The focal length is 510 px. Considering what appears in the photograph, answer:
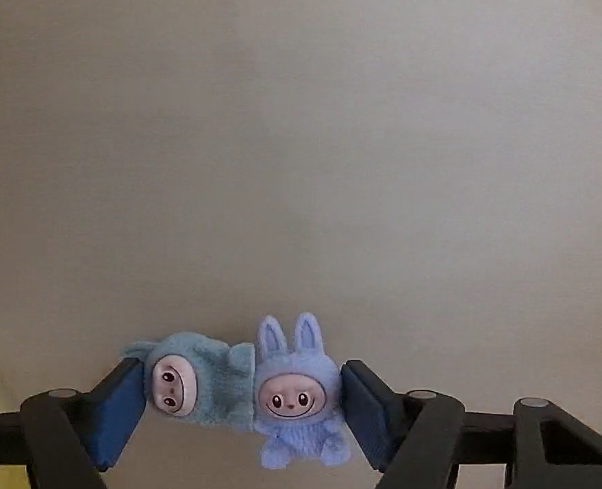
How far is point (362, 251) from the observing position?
0.183m

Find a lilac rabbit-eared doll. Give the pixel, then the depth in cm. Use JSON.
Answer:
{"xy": [298, 400], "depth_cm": 11.9}

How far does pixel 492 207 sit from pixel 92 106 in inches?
6.20

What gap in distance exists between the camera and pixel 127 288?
0.188 m

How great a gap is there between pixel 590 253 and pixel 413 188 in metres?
0.075

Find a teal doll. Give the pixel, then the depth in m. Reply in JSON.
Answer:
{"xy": [196, 381], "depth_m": 0.119}

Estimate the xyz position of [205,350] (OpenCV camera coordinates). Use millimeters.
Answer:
(-24, 26, 123)

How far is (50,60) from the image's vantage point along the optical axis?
185 mm

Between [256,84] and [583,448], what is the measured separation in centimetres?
15.8

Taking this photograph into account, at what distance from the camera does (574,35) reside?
169 mm

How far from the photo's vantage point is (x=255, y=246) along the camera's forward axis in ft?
0.610

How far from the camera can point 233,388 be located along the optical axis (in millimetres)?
122

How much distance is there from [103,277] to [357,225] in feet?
0.324

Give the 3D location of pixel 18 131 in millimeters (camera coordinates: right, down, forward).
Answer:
(-115, -48, 184)

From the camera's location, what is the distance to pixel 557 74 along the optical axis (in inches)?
6.71

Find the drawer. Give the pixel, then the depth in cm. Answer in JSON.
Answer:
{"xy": [268, 61], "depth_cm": 18.2}

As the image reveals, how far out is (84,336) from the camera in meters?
0.186
